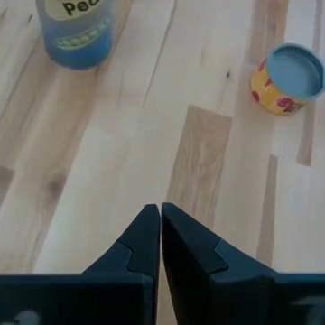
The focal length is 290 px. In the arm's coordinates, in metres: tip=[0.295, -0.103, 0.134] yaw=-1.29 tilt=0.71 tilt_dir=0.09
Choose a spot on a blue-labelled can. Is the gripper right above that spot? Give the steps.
Blue-labelled can: at (77, 32)
Where the gripper would land: (117, 245)
Error right in the picture ≈ -0.043 m
Error up in the picture ≈ 0.166 m
Picture right, in the arm's axes = (cos(yaw), sin(yaw)) = (cos(-1.29), sin(-1.29)) = (0.277, -0.961)
Picture up, in the arm's axes = (-sin(yaw), cos(yaw)) = (0.961, 0.277)
Move = error right * picture right + error up * picture up = -0.043 * (0.277, -0.961) + 0.166 * (0.961, 0.277) = (0.148, 0.087) m
Target = tip + move = (0.295, -0.103) + (0.148, 0.087) = (0.443, -0.016) m
Length of the move = sqrt(0.148^2 + 0.087^2) = 0.172 m
Lined up (within 0.02 m)? 0.172 >= 0.02, so no
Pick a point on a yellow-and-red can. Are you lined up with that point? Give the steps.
Yellow-and-red can: at (289, 78)
Where the gripper would land: (117, 245)
Error right in the picture ≈ 0.164 m
Error up in the picture ≈ 0.159 m
Picture right, in the arm's axes = (cos(yaw), sin(yaw)) = (cos(-1.29), sin(-1.29)) = (0.277, -0.961)
Picture up, in the arm's axes = (-sin(yaw), cos(yaw)) = (0.961, 0.277)
Move = error right * picture right + error up * picture up = 0.164 * (0.277, -0.961) + 0.159 * (0.961, 0.277) = (0.198, -0.114) m
Target = tip + move = (0.295, -0.103) + (0.198, -0.114) = (0.493, -0.217) m
Length of the move = sqrt(0.198^2 + (-0.114)^2) = 0.228 m
Lined up (within 0.02 m)? 0.228 >= 0.02, so no
